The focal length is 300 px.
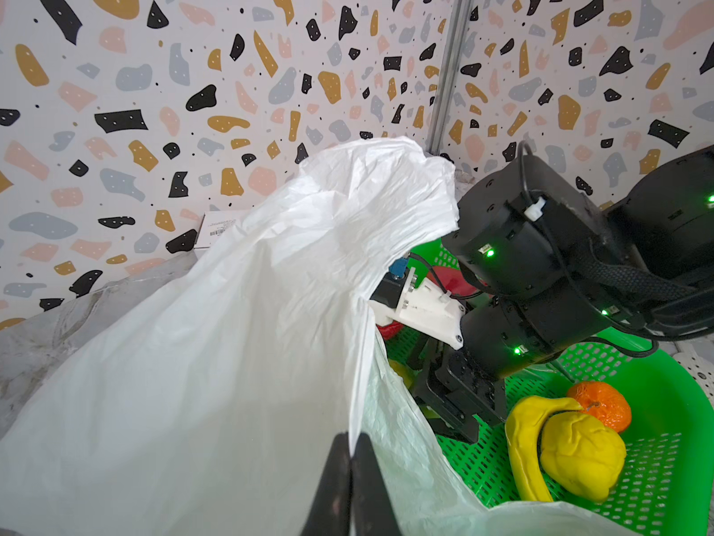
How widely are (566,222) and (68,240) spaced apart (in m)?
0.59

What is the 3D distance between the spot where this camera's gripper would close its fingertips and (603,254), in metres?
0.17

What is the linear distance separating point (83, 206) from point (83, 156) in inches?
2.58

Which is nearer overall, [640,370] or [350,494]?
[350,494]

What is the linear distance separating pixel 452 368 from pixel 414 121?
0.69m

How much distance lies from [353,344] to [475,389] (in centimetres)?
16.2

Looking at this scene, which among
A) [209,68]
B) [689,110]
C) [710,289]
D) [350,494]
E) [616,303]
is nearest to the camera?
[350,494]

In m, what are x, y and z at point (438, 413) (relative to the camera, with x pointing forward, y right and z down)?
(0.235, 0.066, 0.110)

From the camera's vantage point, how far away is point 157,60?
1.301 feet

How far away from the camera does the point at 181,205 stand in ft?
1.66

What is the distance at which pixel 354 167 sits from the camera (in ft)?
0.64

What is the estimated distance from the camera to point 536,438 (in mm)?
305

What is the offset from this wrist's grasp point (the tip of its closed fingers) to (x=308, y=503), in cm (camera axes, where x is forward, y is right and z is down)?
(4.7, -2.2, 5.0)

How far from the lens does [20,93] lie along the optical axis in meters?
0.33

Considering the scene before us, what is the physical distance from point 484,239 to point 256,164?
0.49 m

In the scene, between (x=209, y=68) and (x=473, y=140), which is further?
(x=473, y=140)

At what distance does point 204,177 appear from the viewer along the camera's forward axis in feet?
1.67

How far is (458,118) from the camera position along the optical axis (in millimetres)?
787

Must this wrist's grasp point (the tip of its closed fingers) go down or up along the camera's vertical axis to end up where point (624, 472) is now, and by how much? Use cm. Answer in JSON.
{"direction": "down", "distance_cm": 12.5}

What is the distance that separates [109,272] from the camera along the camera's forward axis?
18.91 inches

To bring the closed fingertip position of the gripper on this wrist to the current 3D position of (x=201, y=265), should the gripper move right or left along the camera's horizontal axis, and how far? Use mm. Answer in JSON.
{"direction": "left", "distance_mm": 104}

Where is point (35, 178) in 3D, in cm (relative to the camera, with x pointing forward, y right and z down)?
(37.3, -39.7, -10.3)

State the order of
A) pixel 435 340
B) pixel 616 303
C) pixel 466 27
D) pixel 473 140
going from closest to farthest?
pixel 616 303, pixel 435 340, pixel 466 27, pixel 473 140

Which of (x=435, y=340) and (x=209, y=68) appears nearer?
(x=435, y=340)

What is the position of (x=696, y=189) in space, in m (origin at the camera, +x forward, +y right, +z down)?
(0.157, 0.175, -0.038)

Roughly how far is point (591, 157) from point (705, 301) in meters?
0.60

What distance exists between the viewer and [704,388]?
14.83 inches
